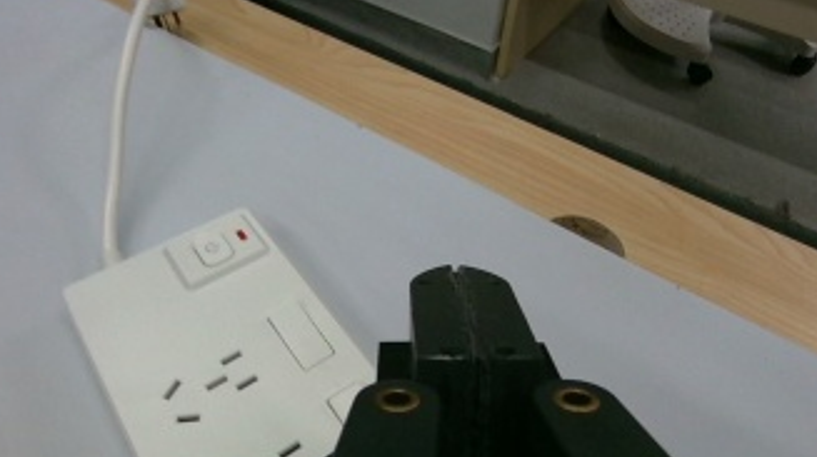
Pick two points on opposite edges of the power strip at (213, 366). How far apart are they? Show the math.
Actual span ≈ 8.3 cm
Edges: (117, 411), (328, 314)
Span in pixels = √((328 - 117)² + (411 - 314)²) = 232 px
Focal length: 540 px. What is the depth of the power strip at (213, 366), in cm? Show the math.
Depth = focal length × actual span / span in pixels = 540 × 8.3 / 232 = 19.3 cm
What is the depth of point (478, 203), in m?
0.297
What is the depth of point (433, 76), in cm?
147.5
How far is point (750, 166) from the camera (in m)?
1.307
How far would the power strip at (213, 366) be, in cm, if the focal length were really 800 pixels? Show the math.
Depth = focal length × actual span / span in pixels = 800 × 8.3 / 232 = 28.6 cm
